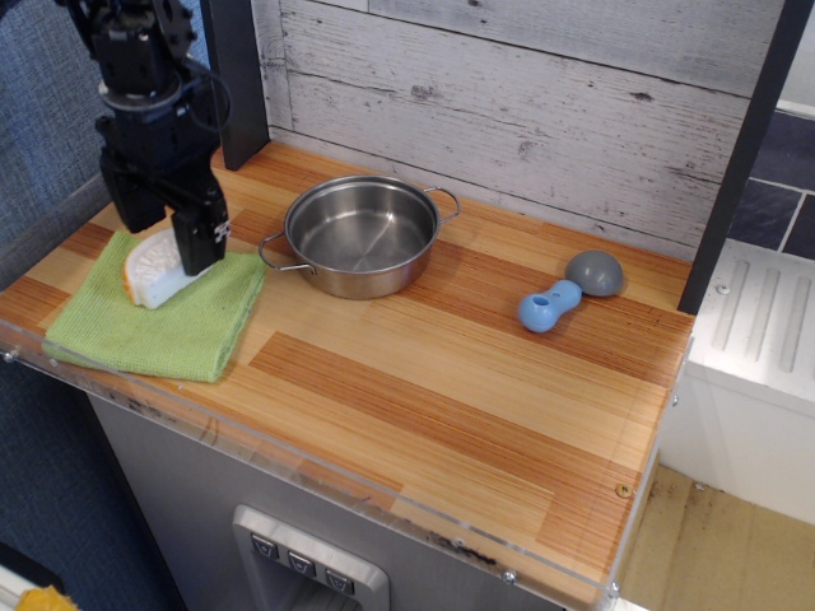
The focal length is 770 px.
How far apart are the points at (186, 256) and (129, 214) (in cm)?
5.7
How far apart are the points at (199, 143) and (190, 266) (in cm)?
7.1
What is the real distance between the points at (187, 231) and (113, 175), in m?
0.06
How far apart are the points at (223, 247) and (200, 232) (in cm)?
3.2
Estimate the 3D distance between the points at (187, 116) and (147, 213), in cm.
9.4
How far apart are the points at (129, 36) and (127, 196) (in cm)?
12.2
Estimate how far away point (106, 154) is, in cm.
44.6
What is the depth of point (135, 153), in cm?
41.4
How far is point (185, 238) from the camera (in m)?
0.43
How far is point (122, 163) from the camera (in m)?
0.45
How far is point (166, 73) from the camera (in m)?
0.39
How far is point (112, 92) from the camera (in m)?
0.38
